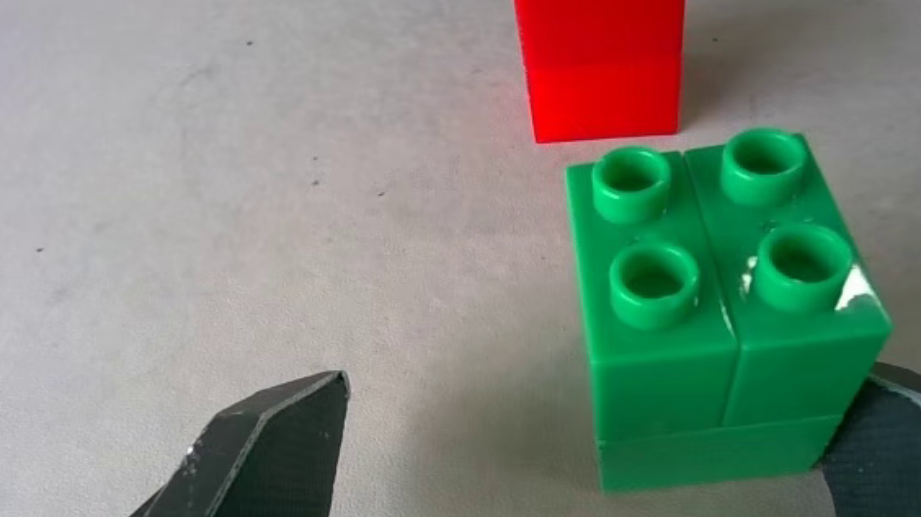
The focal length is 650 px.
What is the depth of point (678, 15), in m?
0.116
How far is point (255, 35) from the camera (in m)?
0.181
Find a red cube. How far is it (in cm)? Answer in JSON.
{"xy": [600, 49], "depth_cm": 12.1}
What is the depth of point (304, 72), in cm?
16.8
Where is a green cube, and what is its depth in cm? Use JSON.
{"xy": [719, 310], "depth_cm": 7.1}
